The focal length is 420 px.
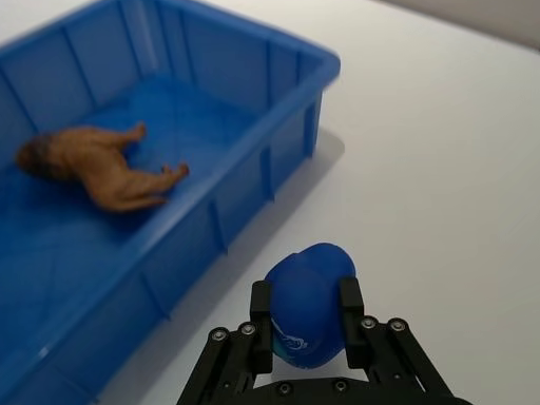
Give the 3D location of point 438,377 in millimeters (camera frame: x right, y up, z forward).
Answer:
(50, -51, 121)

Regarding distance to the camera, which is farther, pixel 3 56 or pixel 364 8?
pixel 364 8

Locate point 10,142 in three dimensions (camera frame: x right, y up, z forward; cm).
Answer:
(-16.7, 3.9, 27.4)

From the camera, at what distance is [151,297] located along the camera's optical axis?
0.648 ft

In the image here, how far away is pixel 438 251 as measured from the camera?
24.4 cm

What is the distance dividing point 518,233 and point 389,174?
3.47 inches

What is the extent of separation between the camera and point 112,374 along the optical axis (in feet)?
0.667

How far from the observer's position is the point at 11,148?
0.276 meters

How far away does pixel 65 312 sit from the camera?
0.499 ft

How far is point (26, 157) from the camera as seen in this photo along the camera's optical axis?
25.2cm

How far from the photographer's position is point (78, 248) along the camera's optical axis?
9.70 inches

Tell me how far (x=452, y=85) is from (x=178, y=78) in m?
0.232

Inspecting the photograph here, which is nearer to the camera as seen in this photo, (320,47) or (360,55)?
(320,47)

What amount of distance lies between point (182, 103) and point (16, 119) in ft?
0.366

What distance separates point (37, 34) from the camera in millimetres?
260

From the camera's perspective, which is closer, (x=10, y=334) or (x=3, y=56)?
(x=10, y=334)

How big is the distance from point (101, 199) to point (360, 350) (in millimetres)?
170
